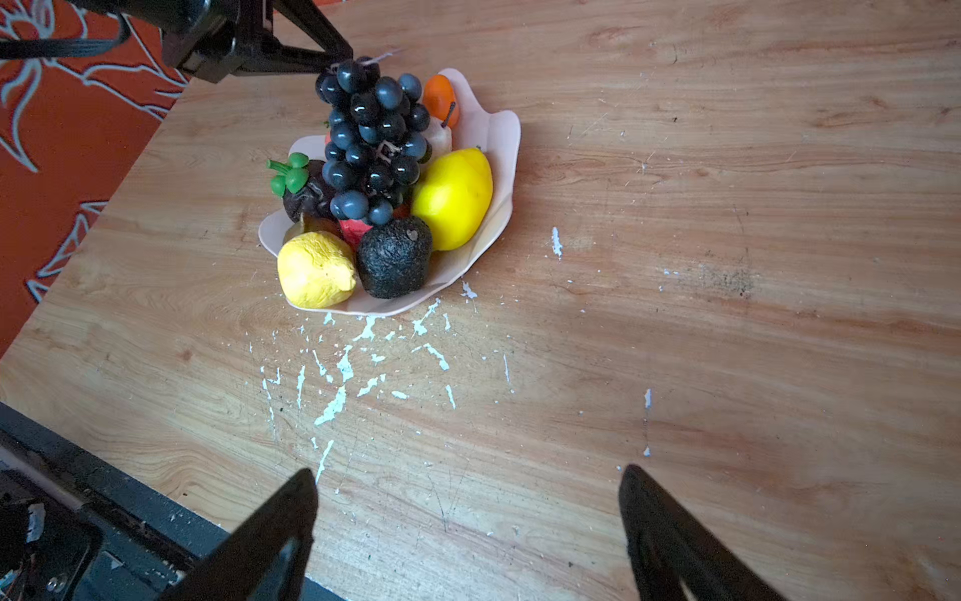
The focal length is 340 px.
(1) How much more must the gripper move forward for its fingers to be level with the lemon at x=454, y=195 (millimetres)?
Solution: Approximately 211 millimetres.
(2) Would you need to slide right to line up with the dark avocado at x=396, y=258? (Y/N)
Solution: N
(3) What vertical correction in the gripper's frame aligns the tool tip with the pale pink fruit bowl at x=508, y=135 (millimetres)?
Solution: Go 68 millimetres up.
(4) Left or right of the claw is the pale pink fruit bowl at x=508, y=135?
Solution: Confirmed: right.
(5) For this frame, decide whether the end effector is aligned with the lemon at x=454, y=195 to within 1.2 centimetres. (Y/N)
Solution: N
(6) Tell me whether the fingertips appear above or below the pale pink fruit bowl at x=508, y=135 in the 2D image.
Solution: In the 2D image, the fingertips are below the pale pink fruit bowl at x=508, y=135.
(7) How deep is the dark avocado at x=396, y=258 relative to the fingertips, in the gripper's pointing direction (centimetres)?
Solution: I'd say 16.6 centimetres.
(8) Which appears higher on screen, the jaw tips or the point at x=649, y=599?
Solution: In the picture, the jaw tips appear higher than the point at x=649, y=599.
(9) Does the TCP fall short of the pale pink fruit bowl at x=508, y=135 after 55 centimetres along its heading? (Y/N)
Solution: N
